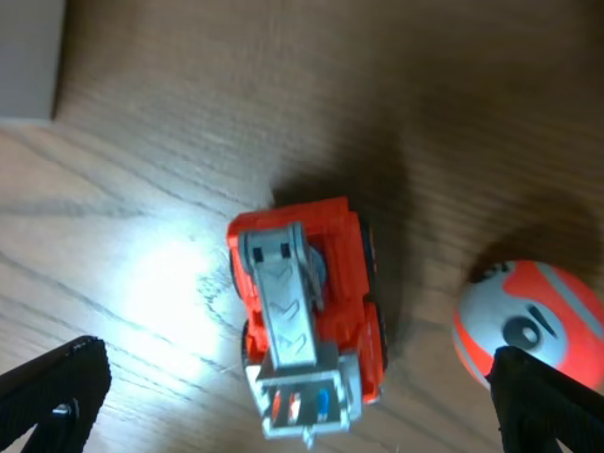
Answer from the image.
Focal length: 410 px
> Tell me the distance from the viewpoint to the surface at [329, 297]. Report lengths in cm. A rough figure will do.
15 centimetres
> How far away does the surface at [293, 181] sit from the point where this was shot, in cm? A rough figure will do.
20 centimetres
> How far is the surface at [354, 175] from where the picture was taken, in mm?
195 millimetres
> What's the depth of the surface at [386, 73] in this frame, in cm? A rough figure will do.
18 centimetres
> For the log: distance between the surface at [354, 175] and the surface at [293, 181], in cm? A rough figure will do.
3 centimetres
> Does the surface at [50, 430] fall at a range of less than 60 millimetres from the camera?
no
